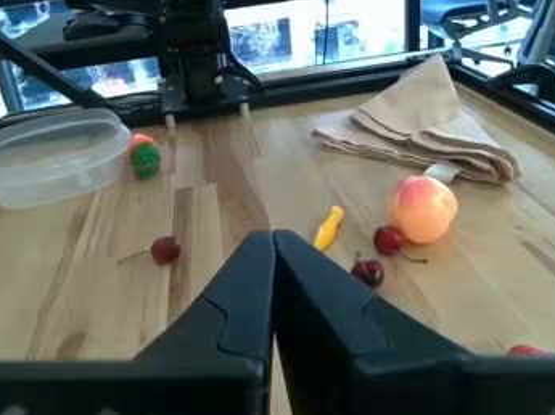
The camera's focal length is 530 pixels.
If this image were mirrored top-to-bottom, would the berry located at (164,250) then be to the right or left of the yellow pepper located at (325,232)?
Left.

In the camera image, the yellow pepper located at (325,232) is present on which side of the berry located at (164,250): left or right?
Right.

